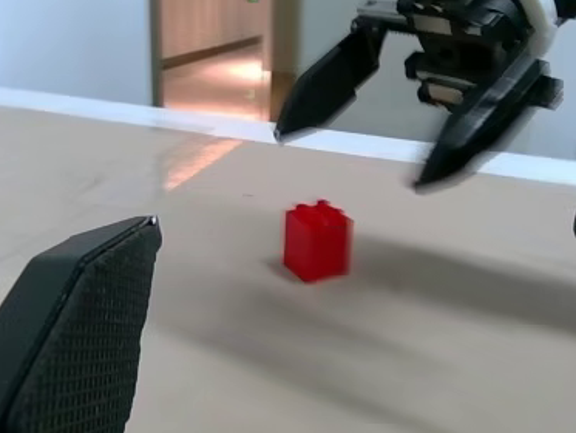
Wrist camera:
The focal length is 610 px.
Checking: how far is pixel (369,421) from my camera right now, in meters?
Roughly 0.253 m.
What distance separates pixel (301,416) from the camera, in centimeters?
It's roughly 25.5 cm from the lens.
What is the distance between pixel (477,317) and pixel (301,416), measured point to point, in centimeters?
That's roughly 12.6 cm.
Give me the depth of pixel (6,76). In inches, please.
Roughly 33.9 in.
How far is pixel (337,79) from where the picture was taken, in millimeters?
It's about 295 mm away.
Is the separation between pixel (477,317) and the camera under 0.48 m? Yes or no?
Yes
